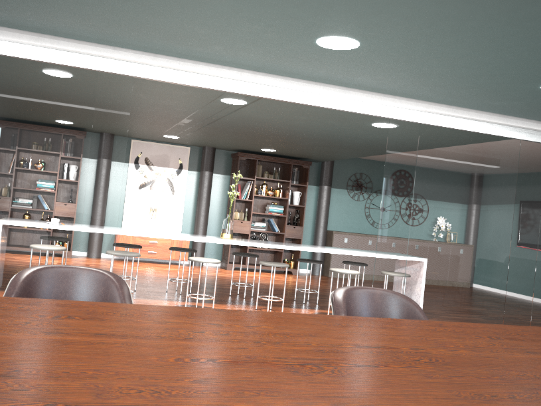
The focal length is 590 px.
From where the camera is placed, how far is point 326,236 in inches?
422

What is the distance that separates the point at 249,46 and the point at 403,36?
3.12 ft

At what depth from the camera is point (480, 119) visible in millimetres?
4903

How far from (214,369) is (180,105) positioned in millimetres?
5084

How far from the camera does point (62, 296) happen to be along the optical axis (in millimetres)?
2078

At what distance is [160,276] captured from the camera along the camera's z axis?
26.3ft

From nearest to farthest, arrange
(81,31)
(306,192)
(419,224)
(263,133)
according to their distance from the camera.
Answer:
(81,31)
(419,224)
(263,133)
(306,192)

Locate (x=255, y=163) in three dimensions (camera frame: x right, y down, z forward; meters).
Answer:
(-0.26, -0.67, 10.03)

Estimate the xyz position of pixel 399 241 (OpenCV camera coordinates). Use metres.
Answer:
(1.03, 0.31, 4.78)

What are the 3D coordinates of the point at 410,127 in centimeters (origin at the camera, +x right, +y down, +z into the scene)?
(113, -61, 480)

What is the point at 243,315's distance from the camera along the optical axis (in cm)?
184

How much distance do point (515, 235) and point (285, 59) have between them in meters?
2.67

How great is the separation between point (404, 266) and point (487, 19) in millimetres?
2435

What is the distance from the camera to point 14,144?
383 cm

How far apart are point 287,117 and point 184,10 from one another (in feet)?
10.2

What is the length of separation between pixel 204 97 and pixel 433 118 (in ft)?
6.73

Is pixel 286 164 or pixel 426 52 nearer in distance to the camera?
pixel 426 52

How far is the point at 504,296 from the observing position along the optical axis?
5.10 meters

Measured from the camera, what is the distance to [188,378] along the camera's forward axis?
1.11m

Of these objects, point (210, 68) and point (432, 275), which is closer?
point (210, 68)

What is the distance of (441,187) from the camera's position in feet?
16.0

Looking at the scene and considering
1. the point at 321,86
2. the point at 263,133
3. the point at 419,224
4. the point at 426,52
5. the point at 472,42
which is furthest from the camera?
the point at 263,133

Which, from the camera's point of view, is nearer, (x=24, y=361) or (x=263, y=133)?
(x=24, y=361)
